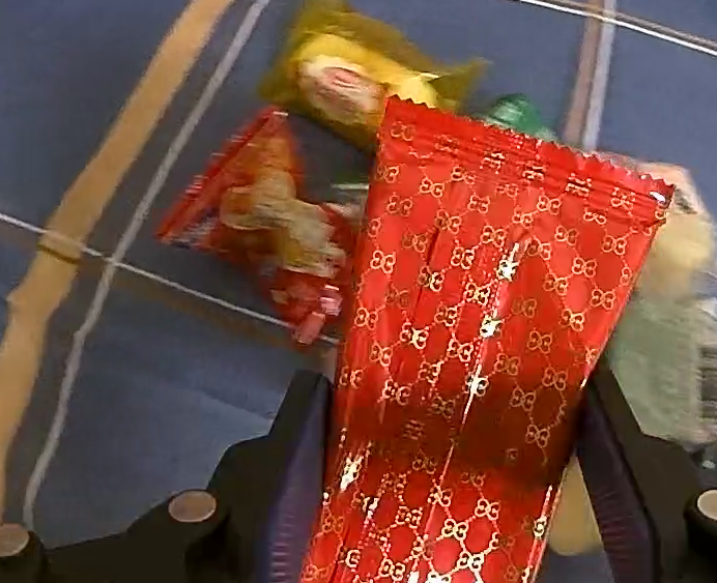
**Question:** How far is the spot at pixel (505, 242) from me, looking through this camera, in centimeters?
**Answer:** 11.3 centimeters

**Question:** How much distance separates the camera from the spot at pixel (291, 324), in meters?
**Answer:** 0.262 meters

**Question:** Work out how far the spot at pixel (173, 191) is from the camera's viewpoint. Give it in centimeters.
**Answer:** 30.0 centimeters

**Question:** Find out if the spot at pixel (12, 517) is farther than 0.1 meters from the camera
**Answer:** Yes

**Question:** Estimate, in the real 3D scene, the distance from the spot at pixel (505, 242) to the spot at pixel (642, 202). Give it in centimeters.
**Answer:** 2.8 centimeters

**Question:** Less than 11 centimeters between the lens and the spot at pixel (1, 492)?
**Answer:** No

